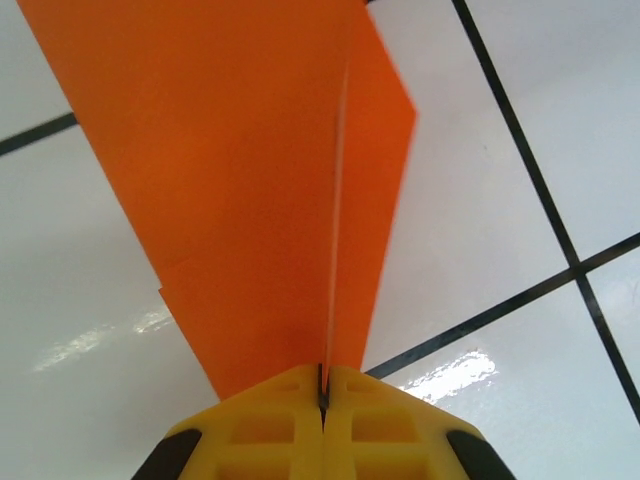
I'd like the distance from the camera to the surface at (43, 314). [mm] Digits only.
106
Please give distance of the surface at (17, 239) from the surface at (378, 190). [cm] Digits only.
9.9
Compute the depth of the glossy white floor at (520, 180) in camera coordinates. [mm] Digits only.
118
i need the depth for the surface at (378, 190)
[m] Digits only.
0.113
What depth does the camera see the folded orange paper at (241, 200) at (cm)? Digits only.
10.9
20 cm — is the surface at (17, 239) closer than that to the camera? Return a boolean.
true
